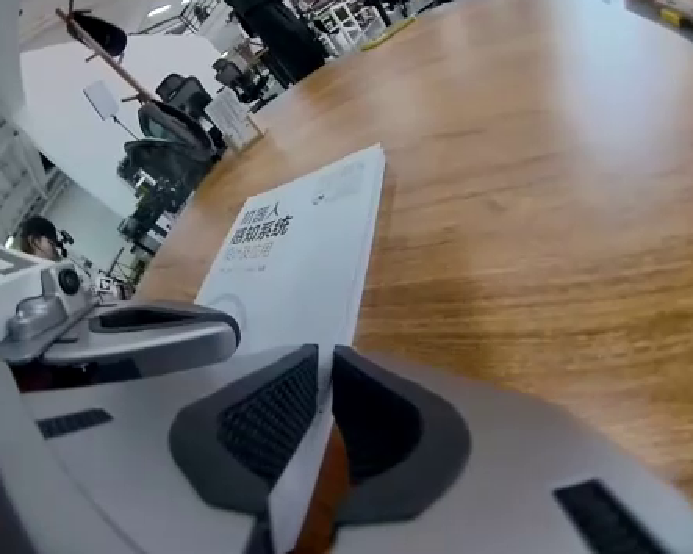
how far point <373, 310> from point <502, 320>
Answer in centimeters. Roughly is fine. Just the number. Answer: 6
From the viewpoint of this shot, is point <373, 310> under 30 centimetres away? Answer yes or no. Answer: yes
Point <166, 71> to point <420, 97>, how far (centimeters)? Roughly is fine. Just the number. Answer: 469
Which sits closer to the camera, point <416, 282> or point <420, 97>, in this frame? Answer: point <416, 282>
